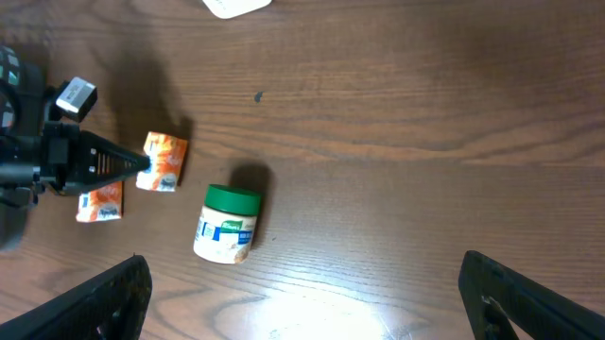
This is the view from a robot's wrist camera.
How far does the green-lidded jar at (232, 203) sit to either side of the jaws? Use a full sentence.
The left/right gap between the gripper fingers and the green-lidded jar at (232, 203) measures 7.8 centimetres left.

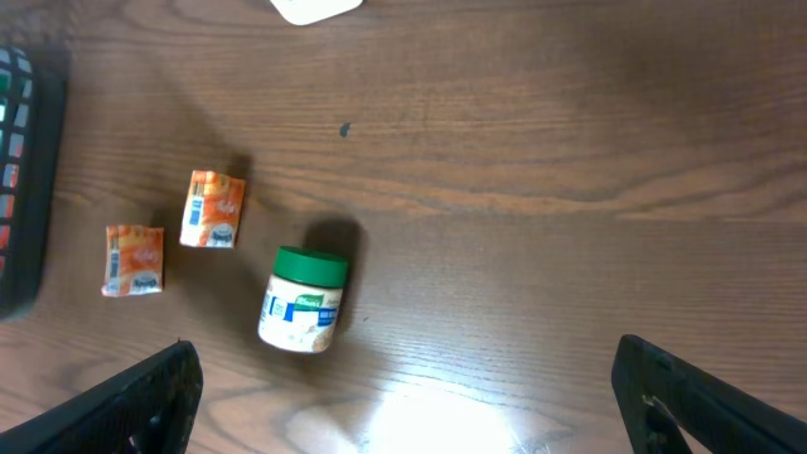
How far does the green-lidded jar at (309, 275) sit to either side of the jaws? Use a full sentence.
The left/right gap between the gripper fingers and the green-lidded jar at (309, 275) measures 7.8 centimetres left.

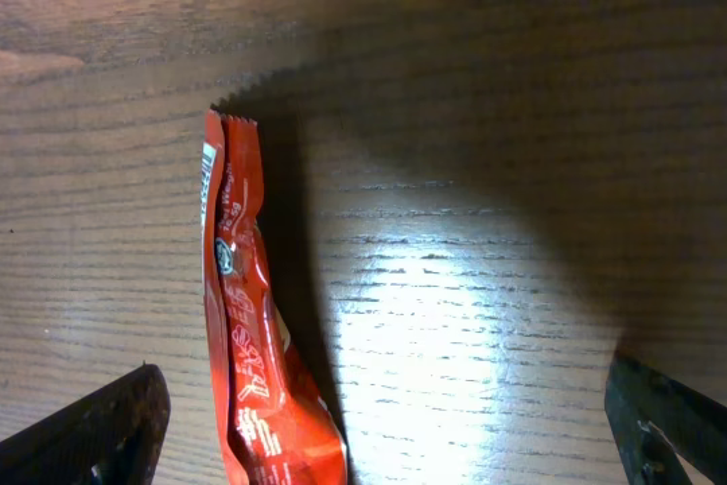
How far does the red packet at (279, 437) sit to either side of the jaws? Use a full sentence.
The left/right gap between the gripper fingers and the red packet at (279, 437) measures 2.5 centimetres left.

